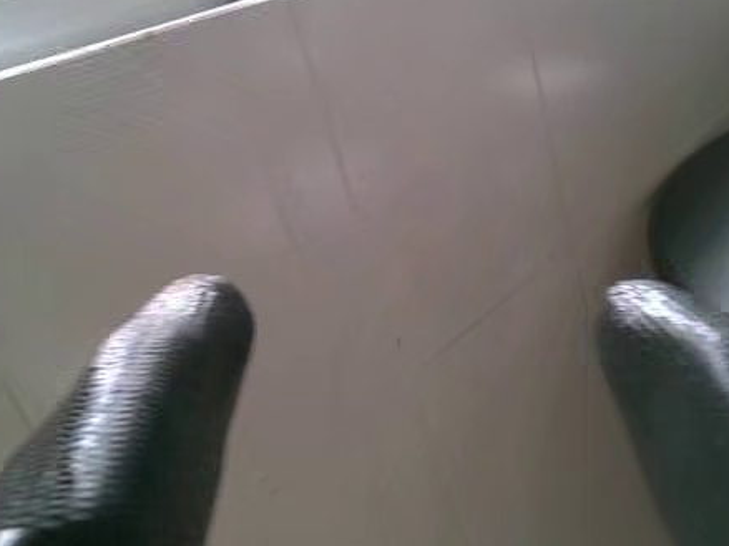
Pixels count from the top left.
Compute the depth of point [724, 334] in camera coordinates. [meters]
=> 0.079 meters
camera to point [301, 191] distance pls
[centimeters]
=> 36.2 centimeters
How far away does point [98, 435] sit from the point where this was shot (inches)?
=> 2.7 inches
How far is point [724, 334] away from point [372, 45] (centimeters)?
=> 33.7 centimeters
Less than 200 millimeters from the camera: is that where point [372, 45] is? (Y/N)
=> N
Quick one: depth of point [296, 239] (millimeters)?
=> 365 millimeters
